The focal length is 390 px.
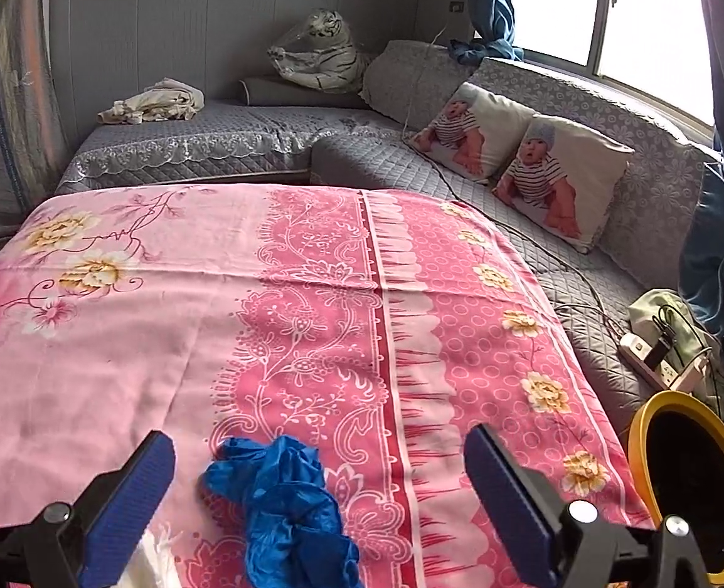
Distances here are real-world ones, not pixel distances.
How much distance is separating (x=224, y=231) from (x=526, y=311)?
0.359 meters

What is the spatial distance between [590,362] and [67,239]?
0.820 meters

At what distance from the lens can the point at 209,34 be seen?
1718 millimetres

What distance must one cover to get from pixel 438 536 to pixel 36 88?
2056 millimetres

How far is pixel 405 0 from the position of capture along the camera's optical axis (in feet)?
6.753

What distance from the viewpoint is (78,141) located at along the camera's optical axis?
65.53 inches

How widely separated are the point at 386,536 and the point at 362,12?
2676mm

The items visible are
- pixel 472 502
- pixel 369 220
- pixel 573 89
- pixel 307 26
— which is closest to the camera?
pixel 472 502

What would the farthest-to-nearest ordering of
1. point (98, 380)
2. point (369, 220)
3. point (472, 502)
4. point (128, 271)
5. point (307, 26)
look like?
point (307, 26) > point (369, 220) > point (128, 271) > point (98, 380) > point (472, 502)

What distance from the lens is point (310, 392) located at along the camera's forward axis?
0.927ft

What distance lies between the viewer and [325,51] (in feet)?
6.208

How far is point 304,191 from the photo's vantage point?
1.774ft

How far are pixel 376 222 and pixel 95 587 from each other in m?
0.481

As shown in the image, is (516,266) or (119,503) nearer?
(119,503)

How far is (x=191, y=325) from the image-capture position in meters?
0.312

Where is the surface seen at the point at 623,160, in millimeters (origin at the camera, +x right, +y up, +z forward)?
(778, 405, 898)

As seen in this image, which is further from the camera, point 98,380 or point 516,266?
point 516,266

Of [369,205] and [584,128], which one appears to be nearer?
[369,205]

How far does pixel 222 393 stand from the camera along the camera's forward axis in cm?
26.4

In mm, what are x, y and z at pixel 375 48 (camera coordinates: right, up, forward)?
(133, 1630, 2186)

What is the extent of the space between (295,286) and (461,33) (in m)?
2.166

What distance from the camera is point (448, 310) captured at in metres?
0.372

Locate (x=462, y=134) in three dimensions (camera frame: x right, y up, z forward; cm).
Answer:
(36.8, 57.5, 127.6)
